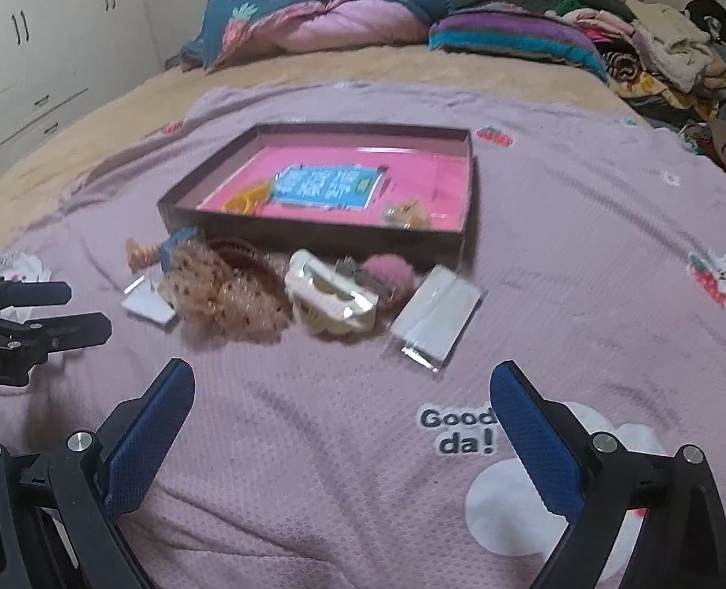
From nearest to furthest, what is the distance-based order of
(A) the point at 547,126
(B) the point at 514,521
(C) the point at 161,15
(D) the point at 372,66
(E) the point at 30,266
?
(B) the point at 514,521
(E) the point at 30,266
(A) the point at 547,126
(D) the point at 372,66
(C) the point at 161,15

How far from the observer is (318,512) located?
0.554 ft

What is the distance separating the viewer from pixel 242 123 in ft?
1.82

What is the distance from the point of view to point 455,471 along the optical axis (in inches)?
7.00

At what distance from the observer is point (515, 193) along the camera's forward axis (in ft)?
1.17

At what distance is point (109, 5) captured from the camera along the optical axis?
4.924 feet

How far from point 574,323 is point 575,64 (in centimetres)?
114.9

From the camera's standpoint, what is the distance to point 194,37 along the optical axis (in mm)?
2026

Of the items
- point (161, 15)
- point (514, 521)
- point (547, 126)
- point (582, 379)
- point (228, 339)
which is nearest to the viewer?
point (514, 521)

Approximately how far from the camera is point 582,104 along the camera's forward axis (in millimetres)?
616

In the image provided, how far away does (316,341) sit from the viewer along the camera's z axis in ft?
0.81

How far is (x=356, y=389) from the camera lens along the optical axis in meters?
0.22

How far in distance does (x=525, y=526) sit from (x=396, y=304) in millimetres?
173

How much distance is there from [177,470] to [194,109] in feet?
2.42

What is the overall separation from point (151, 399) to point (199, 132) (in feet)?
2.02

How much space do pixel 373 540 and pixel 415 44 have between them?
58.52 inches

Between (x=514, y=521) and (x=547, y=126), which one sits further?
(x=547, y=126)

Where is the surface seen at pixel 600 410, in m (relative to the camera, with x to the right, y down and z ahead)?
(0.148, 0.075, 0.187)

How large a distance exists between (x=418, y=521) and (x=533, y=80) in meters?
0.96

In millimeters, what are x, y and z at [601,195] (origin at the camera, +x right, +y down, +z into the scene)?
(271, -104, 340)

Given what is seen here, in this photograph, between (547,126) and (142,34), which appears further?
(142,34)

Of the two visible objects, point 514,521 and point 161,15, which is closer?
point 514,521

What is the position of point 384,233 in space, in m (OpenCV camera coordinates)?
(0.016, -0.046, 0.275)
